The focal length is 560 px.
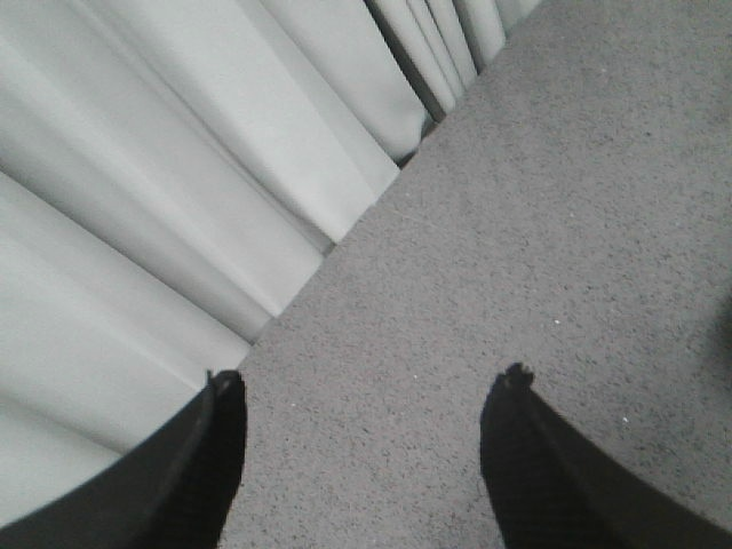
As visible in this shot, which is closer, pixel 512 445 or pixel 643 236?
pixel 512 445

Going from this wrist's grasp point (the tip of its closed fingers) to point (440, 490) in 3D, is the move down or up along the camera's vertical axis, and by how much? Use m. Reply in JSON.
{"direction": "down", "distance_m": 0.154}

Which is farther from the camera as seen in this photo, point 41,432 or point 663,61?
point 663,61

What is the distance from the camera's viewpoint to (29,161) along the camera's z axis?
0.440 m

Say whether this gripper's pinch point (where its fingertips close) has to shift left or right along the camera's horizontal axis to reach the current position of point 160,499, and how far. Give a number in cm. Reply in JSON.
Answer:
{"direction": "left", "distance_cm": 2.4}

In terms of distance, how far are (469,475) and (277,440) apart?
18.9 centimetres

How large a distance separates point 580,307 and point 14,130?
0.473 metres

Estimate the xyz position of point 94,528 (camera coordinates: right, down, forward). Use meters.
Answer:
(-0.030, 0.030, 0.062)

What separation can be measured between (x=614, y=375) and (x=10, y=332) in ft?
1.564

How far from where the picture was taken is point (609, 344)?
459 millimetres

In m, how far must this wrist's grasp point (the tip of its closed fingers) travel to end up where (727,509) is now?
0.359

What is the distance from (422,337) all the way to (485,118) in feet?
1.006

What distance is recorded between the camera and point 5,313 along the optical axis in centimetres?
44.2

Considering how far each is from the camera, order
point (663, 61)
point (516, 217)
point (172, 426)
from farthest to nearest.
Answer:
point (663, 61)
point (516, 217)
point (172, 426)

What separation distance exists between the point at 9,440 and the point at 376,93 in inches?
20.24

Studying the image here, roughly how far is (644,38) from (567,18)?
120 millimetres

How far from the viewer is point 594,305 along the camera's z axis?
1.591ft

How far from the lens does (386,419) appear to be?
501mm

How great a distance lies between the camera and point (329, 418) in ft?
1.725

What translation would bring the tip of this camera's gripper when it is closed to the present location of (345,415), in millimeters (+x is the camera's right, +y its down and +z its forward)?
(-19, 118, 404)

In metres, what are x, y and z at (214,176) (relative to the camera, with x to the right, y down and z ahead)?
(-0.143, -0.071, 0.531)

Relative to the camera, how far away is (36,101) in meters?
0.413

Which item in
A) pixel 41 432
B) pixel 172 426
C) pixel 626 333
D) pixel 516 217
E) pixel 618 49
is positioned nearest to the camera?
pixel 172 426

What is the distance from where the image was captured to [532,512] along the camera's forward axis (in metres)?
0.088

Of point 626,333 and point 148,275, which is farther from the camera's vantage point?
point 148,275

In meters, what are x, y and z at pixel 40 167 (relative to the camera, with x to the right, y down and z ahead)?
(-0.256, -0.066, 0.446)

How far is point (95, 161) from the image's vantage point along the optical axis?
0.455 m
